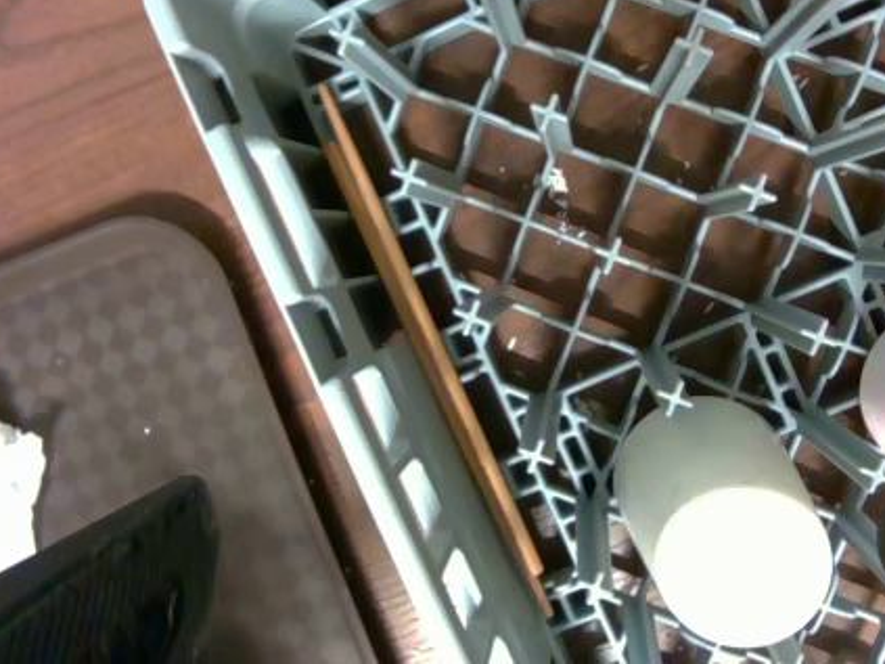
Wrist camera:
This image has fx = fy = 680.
In image terms, to be aligned with the gripper, the white cup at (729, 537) must travel to the left.
Gripper direction (vertical, image) to get away from the white cup: up.
